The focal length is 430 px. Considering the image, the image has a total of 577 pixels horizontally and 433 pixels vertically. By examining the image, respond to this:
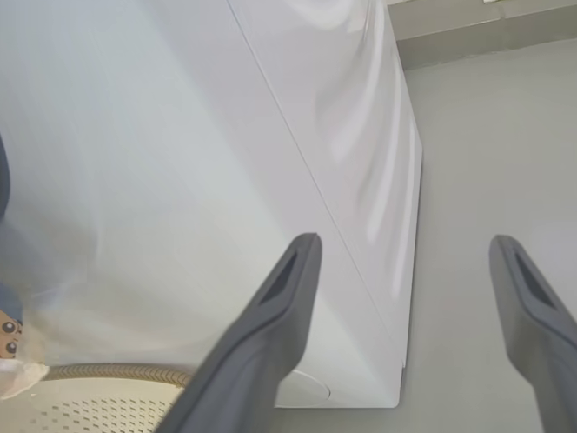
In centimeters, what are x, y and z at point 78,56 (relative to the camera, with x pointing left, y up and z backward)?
(8.4, 6.6, -19.7)

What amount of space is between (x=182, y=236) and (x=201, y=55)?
0.109 m

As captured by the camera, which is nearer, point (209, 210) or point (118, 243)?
point (209, 210)

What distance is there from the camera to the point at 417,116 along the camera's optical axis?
2.649 ft

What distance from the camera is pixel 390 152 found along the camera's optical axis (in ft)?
1.562

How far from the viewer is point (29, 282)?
38.6 centimetres

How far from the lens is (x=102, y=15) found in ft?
0.585

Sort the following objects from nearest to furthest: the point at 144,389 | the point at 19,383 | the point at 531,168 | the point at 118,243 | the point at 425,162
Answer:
the point at 118,243 < the point at 19,383 < the point at 144,389 < the point at 531,168 < the point at 425,162

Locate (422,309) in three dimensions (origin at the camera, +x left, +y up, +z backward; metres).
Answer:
(-0.156, -0.112, -0.483)

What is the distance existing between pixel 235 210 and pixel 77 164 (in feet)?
0.292

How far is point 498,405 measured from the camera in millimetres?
366

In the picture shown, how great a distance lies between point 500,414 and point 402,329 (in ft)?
0.410

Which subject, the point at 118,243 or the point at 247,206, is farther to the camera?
the point at 118,243

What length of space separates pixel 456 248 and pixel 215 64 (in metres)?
0.423

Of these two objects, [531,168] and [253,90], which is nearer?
[253,90]

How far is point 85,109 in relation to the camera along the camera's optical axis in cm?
21.8

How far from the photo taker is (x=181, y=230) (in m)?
0.260

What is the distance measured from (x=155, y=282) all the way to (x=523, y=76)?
0.773 metres

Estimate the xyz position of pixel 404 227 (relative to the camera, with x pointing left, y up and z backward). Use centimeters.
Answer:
(-13.9, -1.4, -50.4)

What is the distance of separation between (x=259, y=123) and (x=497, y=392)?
0.337 m

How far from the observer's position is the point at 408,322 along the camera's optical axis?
1.527 ft

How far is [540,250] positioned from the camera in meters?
0.461

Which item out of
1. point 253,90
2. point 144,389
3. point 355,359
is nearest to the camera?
point 253,90
